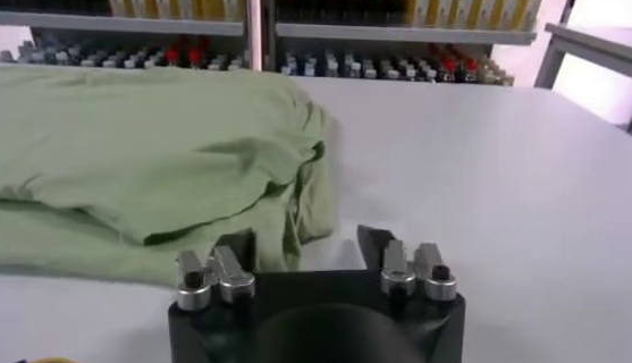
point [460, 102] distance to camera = 19 in.
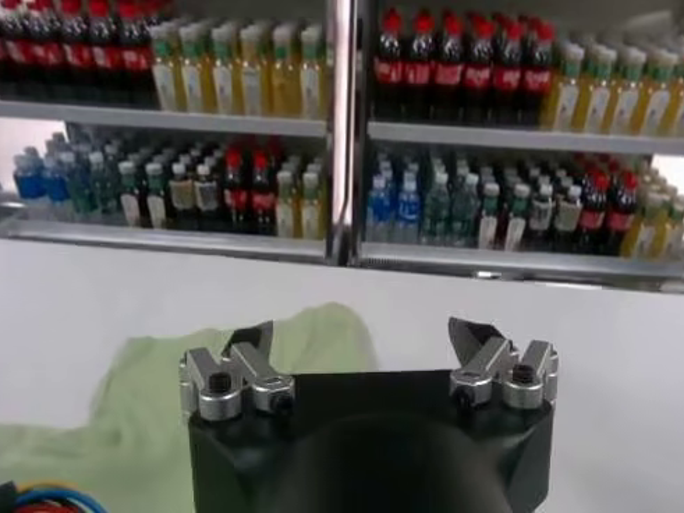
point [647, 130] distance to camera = 43 in.
